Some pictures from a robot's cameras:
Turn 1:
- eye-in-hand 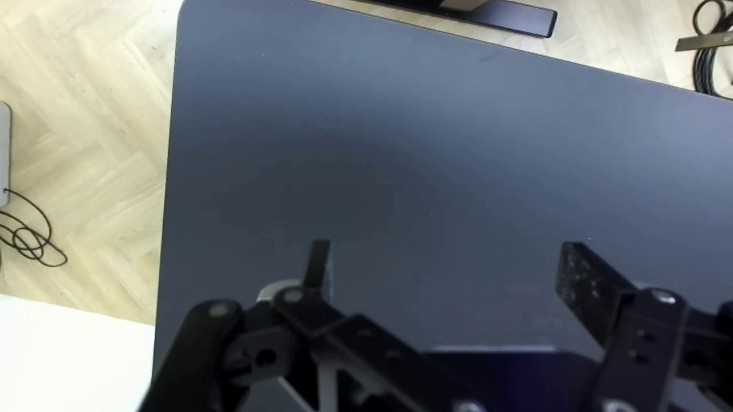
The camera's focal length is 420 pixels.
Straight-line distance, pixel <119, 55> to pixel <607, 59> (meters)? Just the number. 1.43
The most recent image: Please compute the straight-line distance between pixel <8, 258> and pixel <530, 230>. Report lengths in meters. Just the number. 1.68
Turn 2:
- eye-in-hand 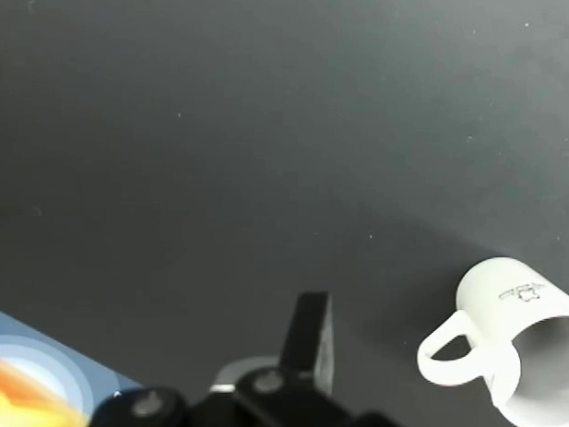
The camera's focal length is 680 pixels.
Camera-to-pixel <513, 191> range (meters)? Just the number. 0.50
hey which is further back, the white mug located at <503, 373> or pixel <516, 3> pixel <516, 3>
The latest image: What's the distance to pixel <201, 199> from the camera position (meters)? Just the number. 0.50
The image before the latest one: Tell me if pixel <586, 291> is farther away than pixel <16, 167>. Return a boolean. false
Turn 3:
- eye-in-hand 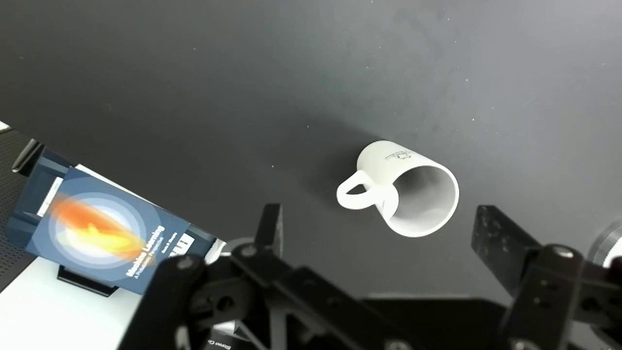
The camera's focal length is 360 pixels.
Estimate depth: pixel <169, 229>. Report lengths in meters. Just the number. 0.72
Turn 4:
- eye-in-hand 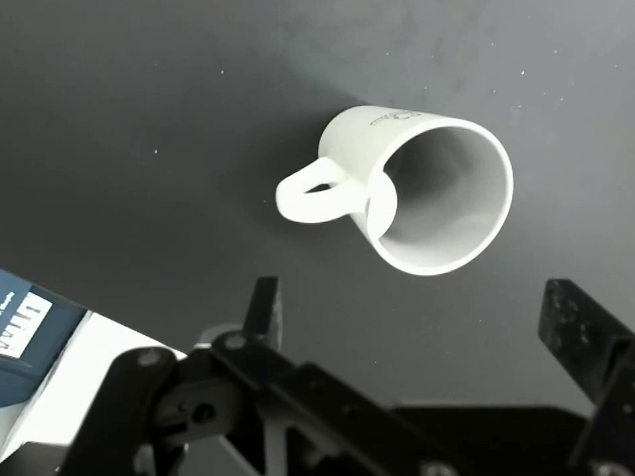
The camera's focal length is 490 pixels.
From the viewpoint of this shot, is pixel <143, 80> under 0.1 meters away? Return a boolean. false
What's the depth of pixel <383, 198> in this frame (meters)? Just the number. 0.25
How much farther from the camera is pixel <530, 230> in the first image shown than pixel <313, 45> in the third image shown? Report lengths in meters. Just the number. 0.15
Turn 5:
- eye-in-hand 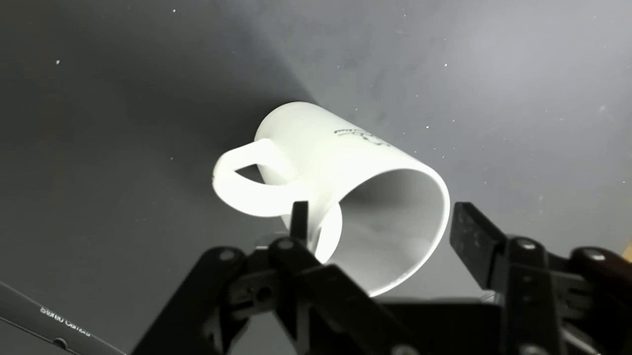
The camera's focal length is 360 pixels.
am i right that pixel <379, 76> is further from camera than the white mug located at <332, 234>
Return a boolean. true
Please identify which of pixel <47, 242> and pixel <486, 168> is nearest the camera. pixel <47, 242>
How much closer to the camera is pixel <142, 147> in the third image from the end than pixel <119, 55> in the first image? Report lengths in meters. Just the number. 0.79
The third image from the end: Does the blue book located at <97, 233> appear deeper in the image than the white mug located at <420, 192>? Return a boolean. true
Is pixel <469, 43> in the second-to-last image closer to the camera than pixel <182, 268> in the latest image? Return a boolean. false
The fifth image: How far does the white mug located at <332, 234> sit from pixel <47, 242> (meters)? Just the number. 0.20
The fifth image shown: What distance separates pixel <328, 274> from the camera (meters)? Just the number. 0.10
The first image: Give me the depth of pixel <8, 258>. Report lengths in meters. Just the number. 1.42
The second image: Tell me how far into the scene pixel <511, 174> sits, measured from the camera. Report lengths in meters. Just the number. 0.49
